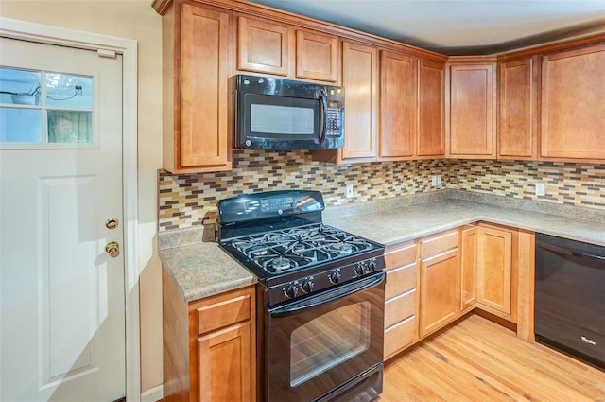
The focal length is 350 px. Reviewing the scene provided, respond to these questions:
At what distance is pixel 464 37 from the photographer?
269cm

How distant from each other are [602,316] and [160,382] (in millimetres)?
2764

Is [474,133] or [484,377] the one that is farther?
[474,133]

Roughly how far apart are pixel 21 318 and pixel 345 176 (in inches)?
84.8

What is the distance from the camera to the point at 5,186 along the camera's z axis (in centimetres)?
161

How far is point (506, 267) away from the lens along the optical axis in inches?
105

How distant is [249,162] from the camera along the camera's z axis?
2230mm

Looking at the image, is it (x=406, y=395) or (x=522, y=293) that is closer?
(x=406, y=395)

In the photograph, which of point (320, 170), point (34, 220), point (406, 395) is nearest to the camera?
point (34, 220)

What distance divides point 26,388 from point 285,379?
1321 millimetres

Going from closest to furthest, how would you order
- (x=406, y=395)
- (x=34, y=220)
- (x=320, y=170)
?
(x=34, y=220) → (x=406, y=395) → (x=320, y=170)

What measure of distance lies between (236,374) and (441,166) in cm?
283

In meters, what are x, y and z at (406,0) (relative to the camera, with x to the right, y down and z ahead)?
(0.60, -1.15, 1.99)

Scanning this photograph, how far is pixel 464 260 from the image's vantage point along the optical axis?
107 inches

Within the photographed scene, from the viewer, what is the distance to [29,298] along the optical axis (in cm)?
171

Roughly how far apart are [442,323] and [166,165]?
2.22m

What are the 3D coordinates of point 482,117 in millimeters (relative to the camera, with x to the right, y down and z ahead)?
(1510, -697, 2922)

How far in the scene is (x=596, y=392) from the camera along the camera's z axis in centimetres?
208

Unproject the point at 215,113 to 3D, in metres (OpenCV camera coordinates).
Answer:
(-0.45, -0.45, 1.78)

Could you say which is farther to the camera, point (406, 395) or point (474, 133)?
point (474, 133)

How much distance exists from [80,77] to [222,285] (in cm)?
127

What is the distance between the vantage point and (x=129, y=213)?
74.0 inches

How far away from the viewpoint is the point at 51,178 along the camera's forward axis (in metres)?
1.71
